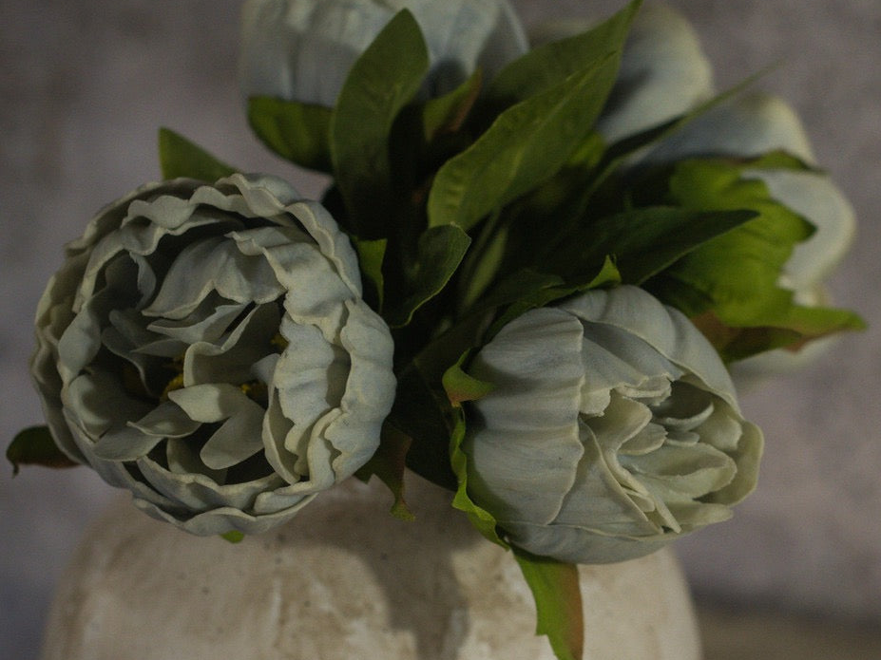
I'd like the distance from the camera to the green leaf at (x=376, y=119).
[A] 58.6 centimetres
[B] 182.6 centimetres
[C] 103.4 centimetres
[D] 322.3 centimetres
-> A
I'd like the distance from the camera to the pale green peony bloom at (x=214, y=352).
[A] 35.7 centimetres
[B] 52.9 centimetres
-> B
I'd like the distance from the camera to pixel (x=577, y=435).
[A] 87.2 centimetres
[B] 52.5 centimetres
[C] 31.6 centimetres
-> B
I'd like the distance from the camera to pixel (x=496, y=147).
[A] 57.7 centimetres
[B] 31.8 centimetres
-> A
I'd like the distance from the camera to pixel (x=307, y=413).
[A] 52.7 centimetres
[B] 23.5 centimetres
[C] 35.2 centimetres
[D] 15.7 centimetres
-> A
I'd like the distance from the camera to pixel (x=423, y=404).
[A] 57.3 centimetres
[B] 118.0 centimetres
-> A
